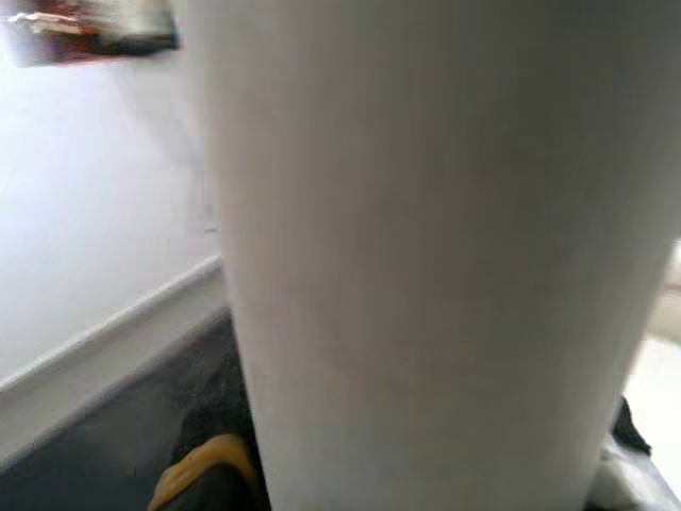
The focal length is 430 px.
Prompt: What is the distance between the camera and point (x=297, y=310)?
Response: 0.052 meters

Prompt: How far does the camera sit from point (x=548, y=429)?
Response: 0.057 meters

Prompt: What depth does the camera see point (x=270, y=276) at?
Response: 0.052 meters

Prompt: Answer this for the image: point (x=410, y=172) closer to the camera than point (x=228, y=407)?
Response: yes

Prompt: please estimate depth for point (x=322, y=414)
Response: 0.059 meters

